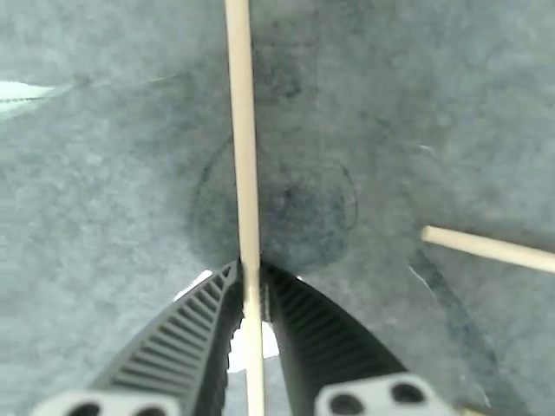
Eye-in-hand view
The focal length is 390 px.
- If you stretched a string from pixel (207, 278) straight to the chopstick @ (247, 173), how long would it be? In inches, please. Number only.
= 1.3
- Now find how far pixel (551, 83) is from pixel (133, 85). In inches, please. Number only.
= 4.4
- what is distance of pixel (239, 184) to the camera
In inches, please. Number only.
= 4.5
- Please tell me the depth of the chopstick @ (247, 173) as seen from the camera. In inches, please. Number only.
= 4.4
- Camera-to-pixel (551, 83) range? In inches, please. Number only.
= 4.0
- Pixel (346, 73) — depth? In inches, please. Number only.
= 4.1
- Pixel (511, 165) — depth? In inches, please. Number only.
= 4.3
